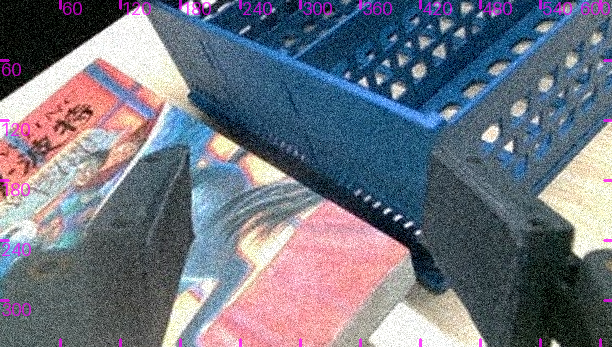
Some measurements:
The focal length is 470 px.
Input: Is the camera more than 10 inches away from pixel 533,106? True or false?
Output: False.
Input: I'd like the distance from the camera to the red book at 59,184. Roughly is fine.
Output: 9 inches.
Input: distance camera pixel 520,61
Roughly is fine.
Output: 6 inches.
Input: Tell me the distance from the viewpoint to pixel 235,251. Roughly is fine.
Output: 7 inches.
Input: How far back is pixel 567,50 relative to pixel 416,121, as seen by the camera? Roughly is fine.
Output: 1 inch.
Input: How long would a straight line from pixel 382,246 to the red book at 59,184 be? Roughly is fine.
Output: 7 inches.
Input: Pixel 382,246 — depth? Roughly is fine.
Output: 6 inches.
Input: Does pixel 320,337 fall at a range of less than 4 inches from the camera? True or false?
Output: False.
